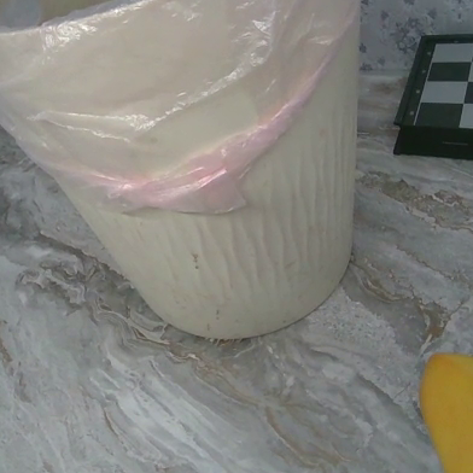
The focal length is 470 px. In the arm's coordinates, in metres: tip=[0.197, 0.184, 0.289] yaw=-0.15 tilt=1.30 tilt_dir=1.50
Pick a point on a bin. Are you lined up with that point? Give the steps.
Bin: at (181, 91)
Spot straight below the gripper: below the picture
Offset right in the picture ≈ -0.004 m
Offset up in the picture ≈ 0.142 m
Picture right, in the arm's axes = (cos(yaw), sin(yaw)) = (cos(-0.15), sin(-0.15)) = (0.989, -0.149)
Picture up, in the arm's axes = (-sin(yaw), cos(yaw)) = (0.149, 0.989)
Move = offset right * picture right + offset up * picture up = -0.004 * (0.989, -0.149) + 0.142 * (0.149, 0.989) = (0.017, 0.141) m
Goal = tip + move = (0.197, 0.184) + (0.017, 0.141) = (0.214, 0.325) m
Length of the move = sqrt(0.017^2 + 0.141^2) = 0.142 m
Lined up (within 0.02 m)? 0.142 >= 0.02, so no
